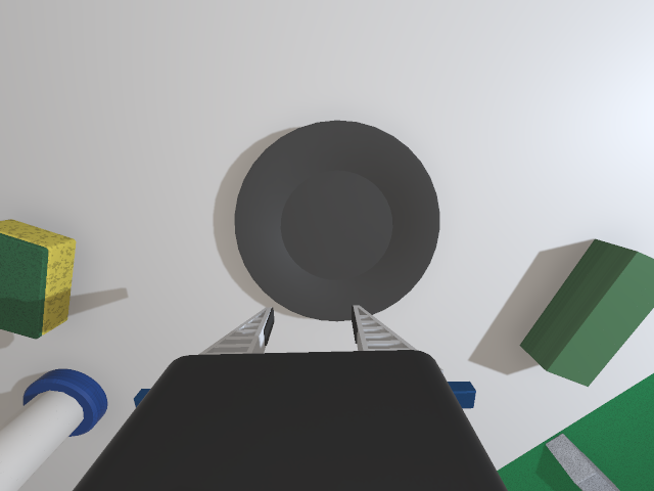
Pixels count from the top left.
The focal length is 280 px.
the block at column 593, row 312 camera depth: 28.0 centimetres
camera depth of the plate at column 336, row 220: 29.6 centimetres
the sponge at column 34, row 278 depth (from camera): 28.0 centimetres
range to the surface at column 523, row 101: 26.7 centimetres
more remote of the surface at column 279, row 118 and the surface at column 20, row 387: The surface at column 20, row 387
the surface at column 439, row 345 camera range: 34.3 centimetres
